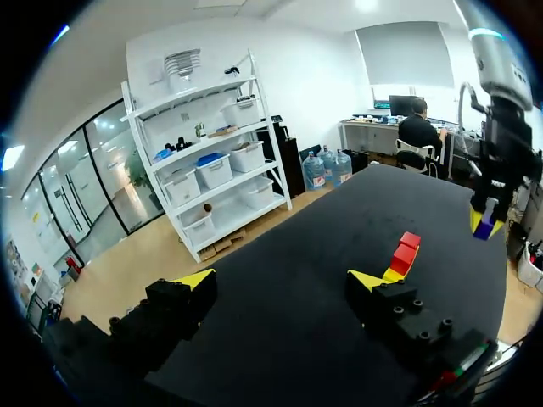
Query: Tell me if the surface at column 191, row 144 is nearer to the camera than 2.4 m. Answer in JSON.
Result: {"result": true}
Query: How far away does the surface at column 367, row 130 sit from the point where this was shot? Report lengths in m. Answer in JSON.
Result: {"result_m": 2.88}
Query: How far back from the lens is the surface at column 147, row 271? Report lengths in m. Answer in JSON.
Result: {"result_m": 1.47}
